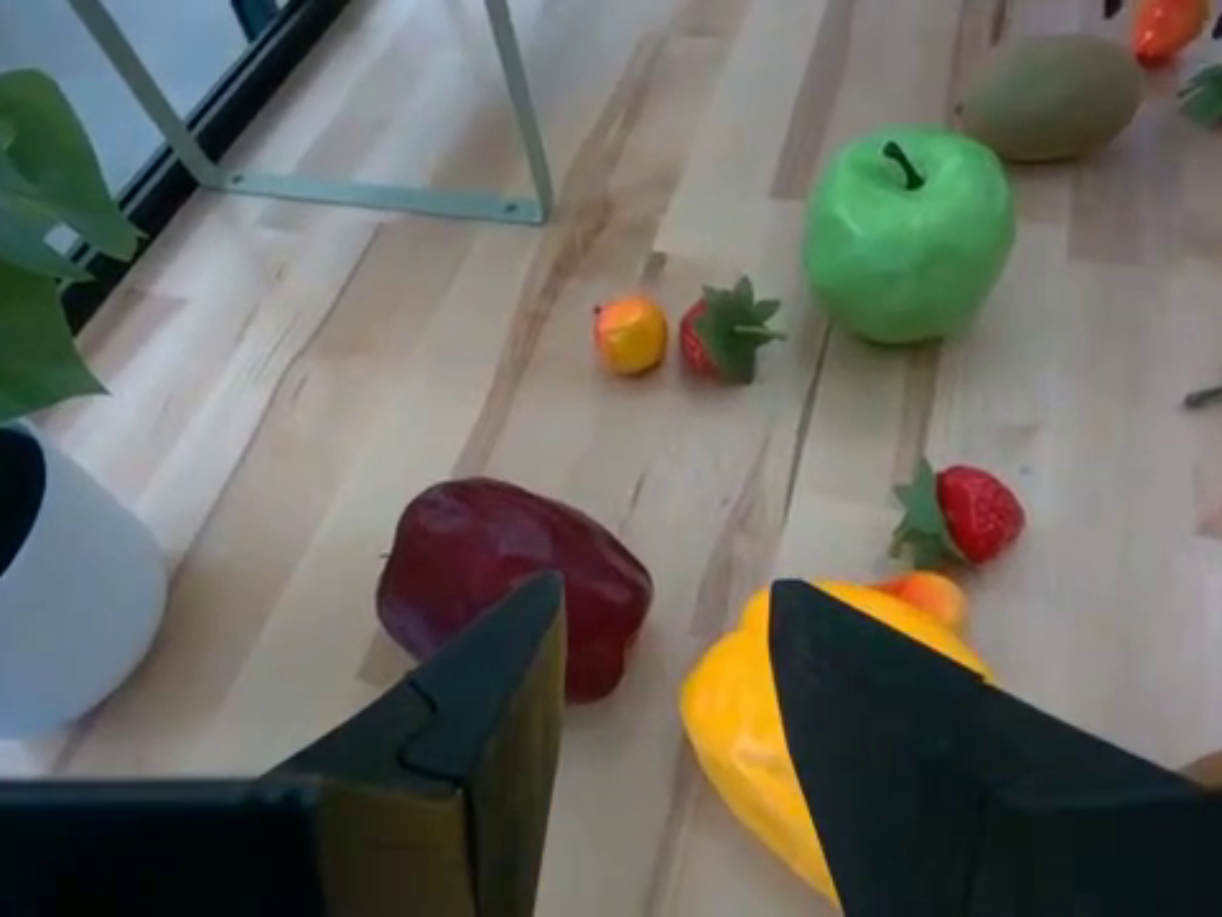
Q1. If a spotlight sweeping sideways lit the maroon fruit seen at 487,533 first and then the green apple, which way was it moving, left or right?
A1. right

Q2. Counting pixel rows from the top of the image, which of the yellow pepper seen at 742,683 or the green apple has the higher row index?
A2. the yellow pepper

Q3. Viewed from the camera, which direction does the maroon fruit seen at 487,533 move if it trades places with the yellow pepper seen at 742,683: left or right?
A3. right

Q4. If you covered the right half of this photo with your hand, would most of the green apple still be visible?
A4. no

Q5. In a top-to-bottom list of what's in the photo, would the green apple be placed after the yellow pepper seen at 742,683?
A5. no

